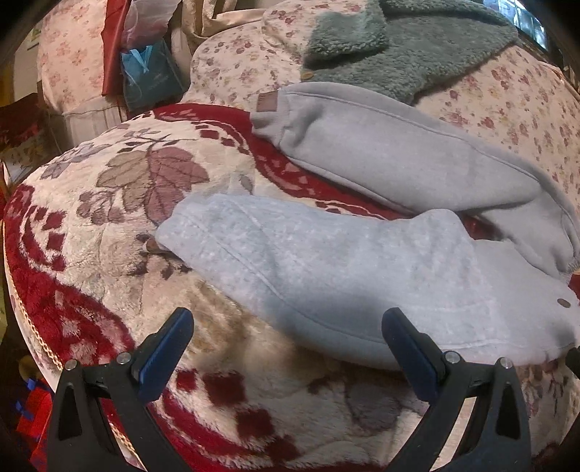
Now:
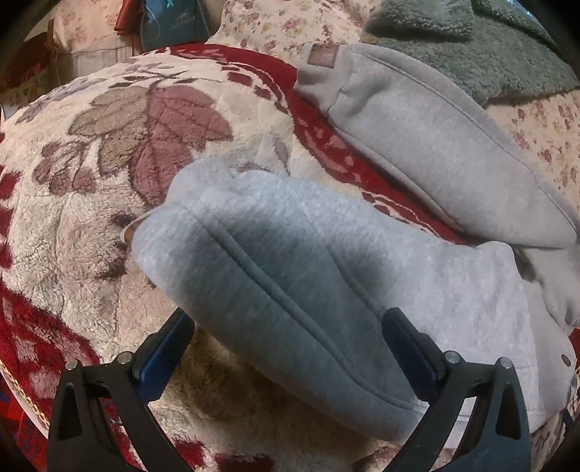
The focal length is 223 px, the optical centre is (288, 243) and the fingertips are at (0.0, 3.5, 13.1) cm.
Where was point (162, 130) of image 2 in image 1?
[162, 180]
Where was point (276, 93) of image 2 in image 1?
[238, 139]
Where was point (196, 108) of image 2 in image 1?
[181, 162]
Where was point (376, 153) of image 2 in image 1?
[321, 168]
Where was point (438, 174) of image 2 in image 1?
[372, 171]
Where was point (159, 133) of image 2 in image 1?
[160, 182]
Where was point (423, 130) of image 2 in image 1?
[354, 139]
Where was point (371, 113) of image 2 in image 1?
[311, 138]
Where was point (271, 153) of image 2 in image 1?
[238, 185]
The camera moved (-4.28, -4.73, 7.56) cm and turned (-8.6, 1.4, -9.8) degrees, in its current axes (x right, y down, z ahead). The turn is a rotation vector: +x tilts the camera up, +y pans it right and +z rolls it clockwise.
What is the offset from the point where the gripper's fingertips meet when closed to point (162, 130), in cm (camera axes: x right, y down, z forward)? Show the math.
In image 1: (162, 180)
Lens distortion: too large to triangulate
Estimated depth ≈ 14.5 cm
Right of the camera ≈ -10.3 cm
Down from the camera ≈ -9.3 cm
From the fingertips = (right, down, depth) - fingertips = (-10.3, -9.3, 14.5) - (0.0, 3.5, 13.1) = (-10.3, -12.8, 1.4) cm
If I closed now, would that point be between the fingertips? no
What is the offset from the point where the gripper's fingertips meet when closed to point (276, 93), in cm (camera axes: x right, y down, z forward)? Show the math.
In image 1: (238, 139)
Lens distortion: too large to triangulate
Estimated depth ≈ 24.2 cm
Right of the camera ≈ -1.6 cm
Down from the camera ≈ -19.6 cm
From the fingertips = (right, down, depth) - fingertips = (-1.6, -19.6, 24.2) - (0.0, 3.5, 13.1) = (-1.6, -23.1, 11.1) cm
If I closed now, would that point be between the fingertips? no
